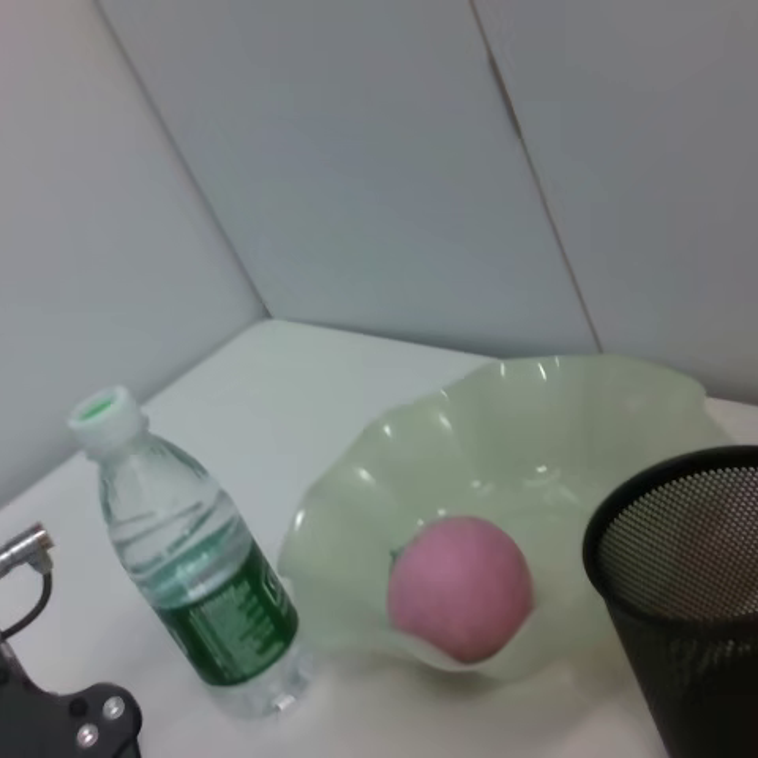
(1) In this image, which is closer: the plate at <548, 474> or the peach at <461, 586>?
Solution: peach
(2) How wide is the bottle at <196, 580>, for grasping purposes in metres?
Solution: 0.058
(3) Along its longest axis, how long is the bottle at <196, 580> in metres?
Solution: 0.182
